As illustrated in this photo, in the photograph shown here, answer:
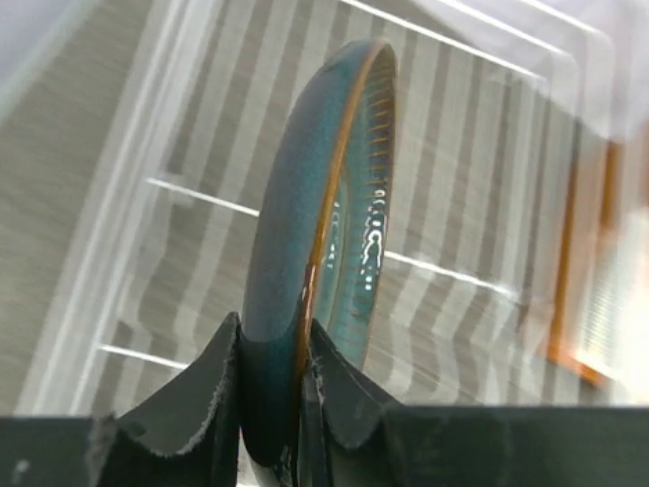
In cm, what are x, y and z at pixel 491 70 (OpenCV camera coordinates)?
(14.2, -14.8, 47.9)

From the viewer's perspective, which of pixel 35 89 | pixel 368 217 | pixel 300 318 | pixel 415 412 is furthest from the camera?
pixel 35 89

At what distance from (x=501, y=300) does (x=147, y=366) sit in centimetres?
27.3

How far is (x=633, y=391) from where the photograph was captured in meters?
0.42

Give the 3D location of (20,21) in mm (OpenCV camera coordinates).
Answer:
(-198, -144, 341)

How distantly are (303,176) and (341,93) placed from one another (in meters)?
0.02

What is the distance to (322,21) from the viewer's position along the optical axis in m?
0.43

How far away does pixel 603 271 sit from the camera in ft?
1.43

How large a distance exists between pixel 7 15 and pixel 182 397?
1.128 feet

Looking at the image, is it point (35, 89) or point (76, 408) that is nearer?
point (76, 408)

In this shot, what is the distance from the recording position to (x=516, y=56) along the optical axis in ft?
1.54

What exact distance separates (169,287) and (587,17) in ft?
1.18

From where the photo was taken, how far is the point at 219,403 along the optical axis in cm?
8.4

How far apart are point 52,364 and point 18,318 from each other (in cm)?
3.5

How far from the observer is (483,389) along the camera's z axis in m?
0.42

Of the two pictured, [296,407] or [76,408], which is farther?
[76,408]

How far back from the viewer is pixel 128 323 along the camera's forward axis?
33.9 centimetres

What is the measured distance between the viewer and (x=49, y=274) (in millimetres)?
328

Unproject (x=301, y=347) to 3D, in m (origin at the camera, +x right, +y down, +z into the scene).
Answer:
(-0.005, 0.021, 0.111)

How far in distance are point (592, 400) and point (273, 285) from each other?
1.417ft

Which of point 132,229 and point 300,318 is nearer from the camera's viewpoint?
point 300,318

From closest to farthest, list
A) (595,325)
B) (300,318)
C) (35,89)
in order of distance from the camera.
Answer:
(300,318) < (35,89) < (595,325)

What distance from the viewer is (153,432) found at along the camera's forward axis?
0.227 ft
